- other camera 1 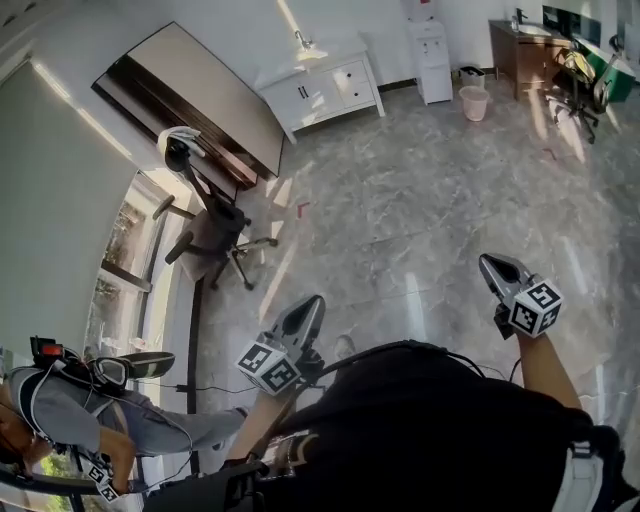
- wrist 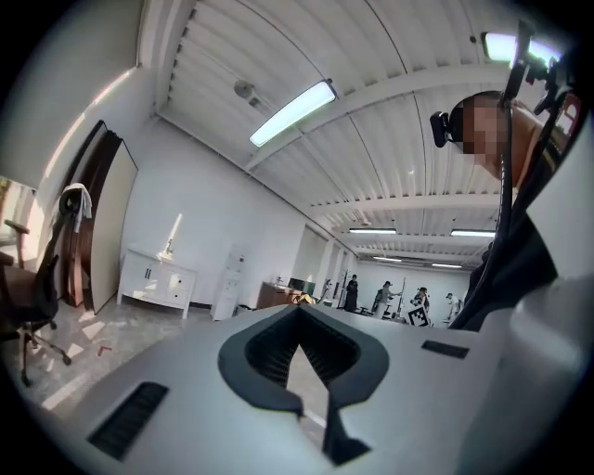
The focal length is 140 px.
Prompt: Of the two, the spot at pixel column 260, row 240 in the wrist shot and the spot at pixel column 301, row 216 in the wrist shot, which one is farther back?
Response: The spot at pixel column 301, row 216 in the wrist shot.

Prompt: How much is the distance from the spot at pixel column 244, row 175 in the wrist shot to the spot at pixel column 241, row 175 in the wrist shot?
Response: About 0.2 ft.

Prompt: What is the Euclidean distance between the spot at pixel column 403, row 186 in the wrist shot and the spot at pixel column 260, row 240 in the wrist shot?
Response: About 9.9 ft.

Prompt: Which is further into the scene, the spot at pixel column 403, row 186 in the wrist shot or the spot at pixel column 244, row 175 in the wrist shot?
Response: The spot at pixel column 244, row 175 in the wrist shot.

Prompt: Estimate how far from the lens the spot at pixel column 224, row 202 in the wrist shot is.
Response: About 8.0 ft.

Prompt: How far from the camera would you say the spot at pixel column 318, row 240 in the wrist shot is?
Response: About 15.9 ft.

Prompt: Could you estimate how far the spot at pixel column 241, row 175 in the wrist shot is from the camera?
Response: About 8.7 ft.

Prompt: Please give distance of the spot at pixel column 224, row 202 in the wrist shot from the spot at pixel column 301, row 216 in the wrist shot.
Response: About 7.0 ft.

